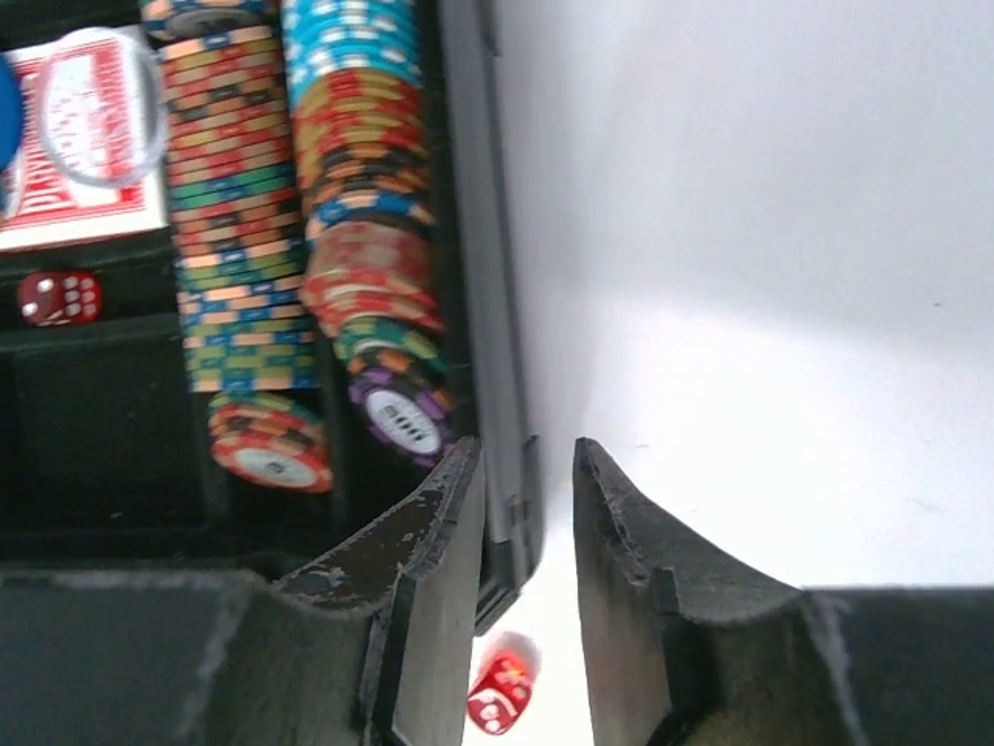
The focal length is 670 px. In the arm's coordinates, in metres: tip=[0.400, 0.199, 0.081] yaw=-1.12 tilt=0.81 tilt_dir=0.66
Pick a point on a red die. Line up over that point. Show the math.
Red die: at (56, 294)
Going straight down, the gripper lands at: (578, 402)
Gap right in the picture: about -0.179 m
Gap up in the picture: about 0.037 m
Picture right, in the arm's axes = (cos(yaw), sin(yaw)) = (cos(-1.12), sin(-1.12)) = (0.436, -0.900)
Picture up, in the arm's axes = (-sin(yaw), cos(yaw)) = (0.900, 0.436)
Move = gap right * picture right + gap up * picture up = -0.179 * (0.436, -0.900) + 0.037 * (0.900, 0.436) = (-0.045, 0.177) m
Target = tip + move = (0.400, 0.199) + (-0.045, 0.177) = (0.355, 0.376) m
Distance to move = sqrt((-0.045)^2 + 0.177^2) = 0.183 m
Lined up already (within 0.02 m)? 0.183 >= 0.02, so no
